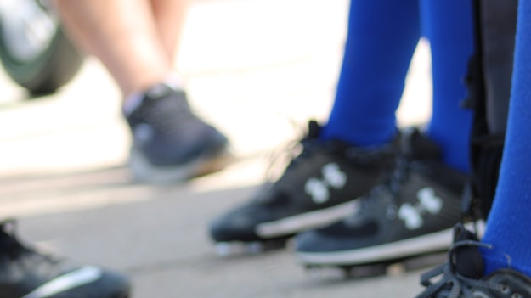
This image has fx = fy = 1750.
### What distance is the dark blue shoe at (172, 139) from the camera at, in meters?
2.87 m.

